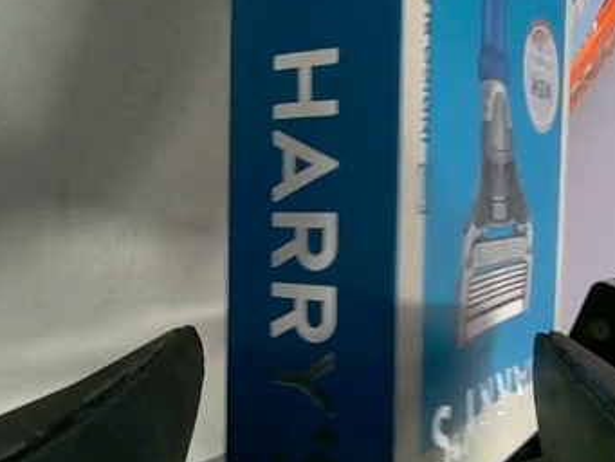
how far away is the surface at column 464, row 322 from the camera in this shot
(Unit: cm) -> 13.4 centimeters
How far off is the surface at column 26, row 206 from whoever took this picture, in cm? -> 16.9 centimeters
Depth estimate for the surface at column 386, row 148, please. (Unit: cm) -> 11.1 centimeters
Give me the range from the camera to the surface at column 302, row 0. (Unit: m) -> 0.117 meters
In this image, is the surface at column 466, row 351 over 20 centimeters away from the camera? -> Nope
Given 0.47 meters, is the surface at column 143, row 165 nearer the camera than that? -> Yep
